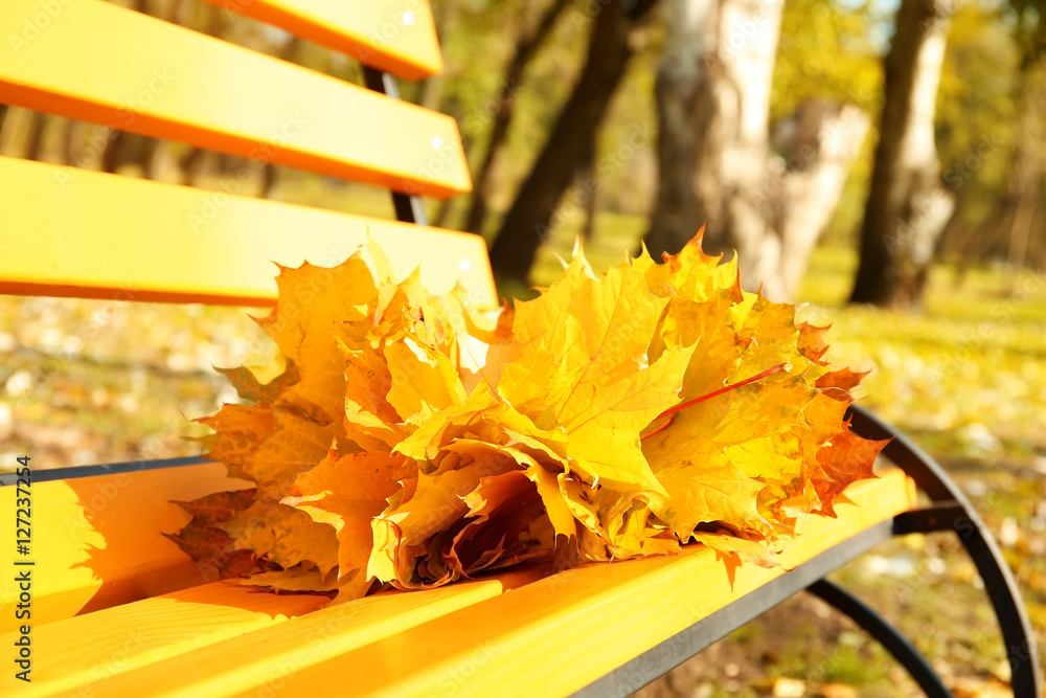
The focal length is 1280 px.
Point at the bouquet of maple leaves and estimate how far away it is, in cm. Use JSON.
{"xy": [523, 428], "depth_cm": 72.2}
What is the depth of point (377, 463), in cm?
72.8
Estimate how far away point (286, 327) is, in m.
0.77
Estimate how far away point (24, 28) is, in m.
0.88
